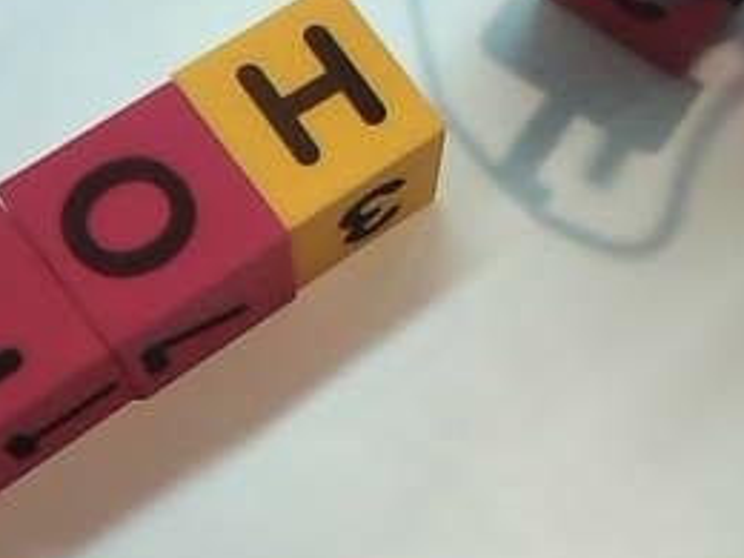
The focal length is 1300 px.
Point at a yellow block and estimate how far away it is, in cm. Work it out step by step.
Position in the image: (307, 98)
Edges: (260, 20), (387, 228)
Size in the image = √((387 − 260)² + (228 − 20)²) = 244 px
Actual size ≈ 6.2 cm
Depth = focal length × actual size / size in the image = 1300 × 6.2 / 244 = 33.0 cm
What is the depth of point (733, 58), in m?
0.397
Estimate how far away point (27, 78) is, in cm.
37.0
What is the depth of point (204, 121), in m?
0.302
